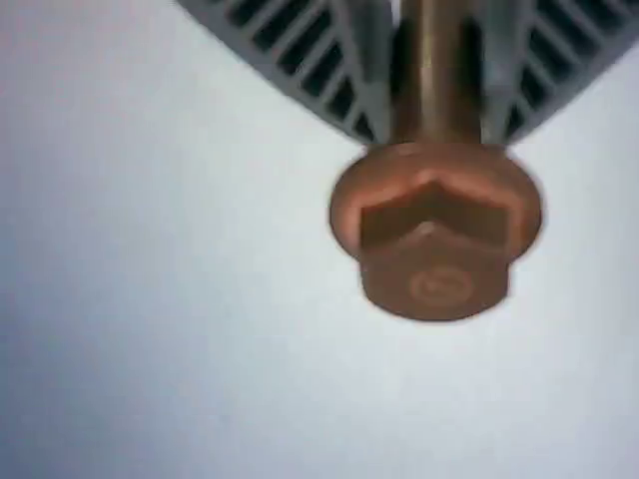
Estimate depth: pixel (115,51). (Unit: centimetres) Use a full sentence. Looking through the camera, pixel (115,51) is about 22.3 centimetres away.
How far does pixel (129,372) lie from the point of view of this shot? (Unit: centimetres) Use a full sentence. The z-distance from the camera to pixel (129,372) is 27.9 centimetres.
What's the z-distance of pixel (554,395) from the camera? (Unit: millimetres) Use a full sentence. From the viewpoint of this photo, pixel (554,395) is 255 millimetres away.
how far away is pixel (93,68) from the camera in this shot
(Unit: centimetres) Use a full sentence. The estimated depth of pixel (93,68) from the camera is 22.7 centimetres.
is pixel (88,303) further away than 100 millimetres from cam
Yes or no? yes
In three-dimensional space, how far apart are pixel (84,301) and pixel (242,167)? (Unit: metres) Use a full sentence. The straight-line distance between pixel (84,301) and pixel (242,167) is 0.127 metres.
